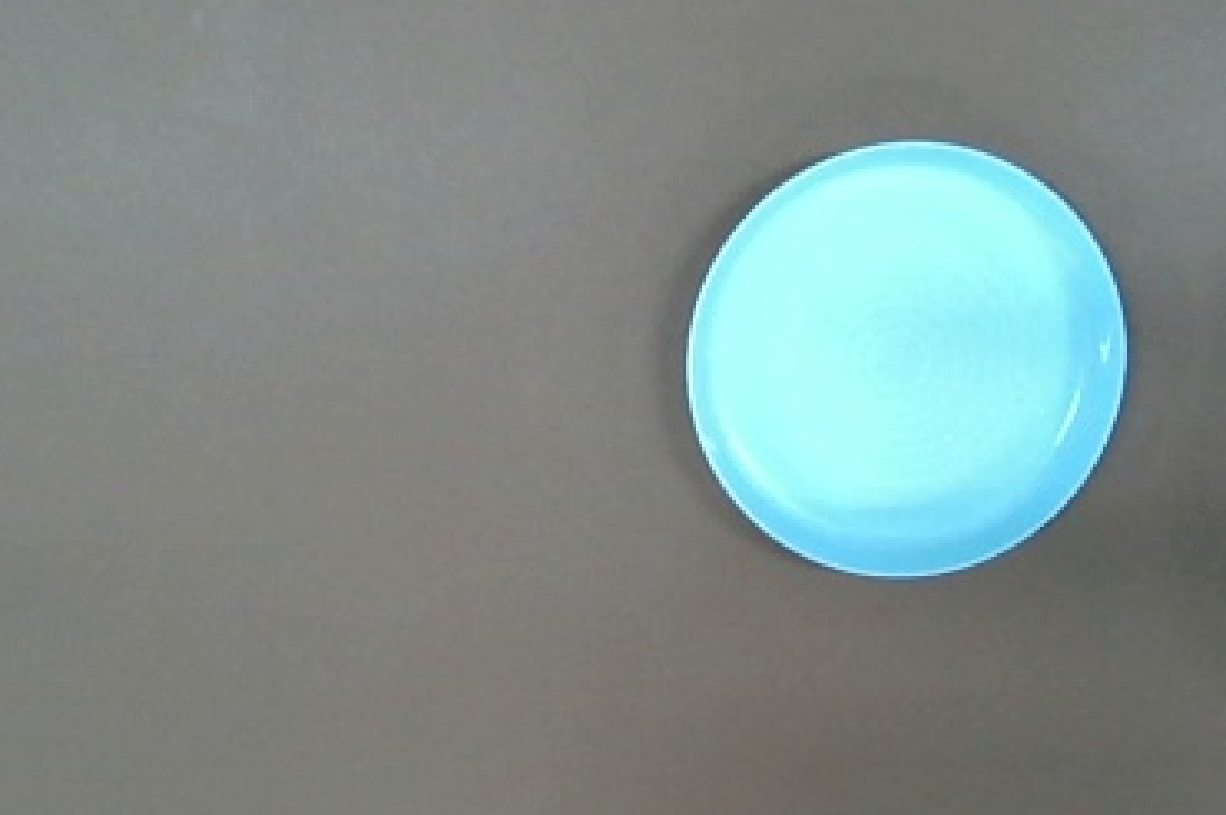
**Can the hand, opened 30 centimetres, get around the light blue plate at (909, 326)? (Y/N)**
Y

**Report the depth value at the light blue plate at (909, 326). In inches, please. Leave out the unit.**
21.9

